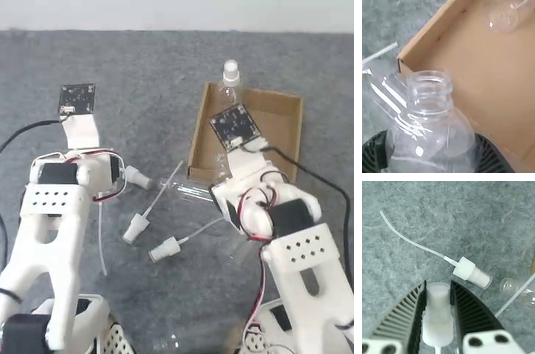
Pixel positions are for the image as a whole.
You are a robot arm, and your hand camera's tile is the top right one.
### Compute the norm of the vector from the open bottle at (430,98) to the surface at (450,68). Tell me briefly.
My estimate is 15.5 centimetres.

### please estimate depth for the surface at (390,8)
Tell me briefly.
It's 25.9 centimetres away.

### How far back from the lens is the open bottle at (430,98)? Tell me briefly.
About 11.7 centimetres.

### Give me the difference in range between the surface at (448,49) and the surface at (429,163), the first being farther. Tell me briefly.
Approximately 15.9 centimetres.

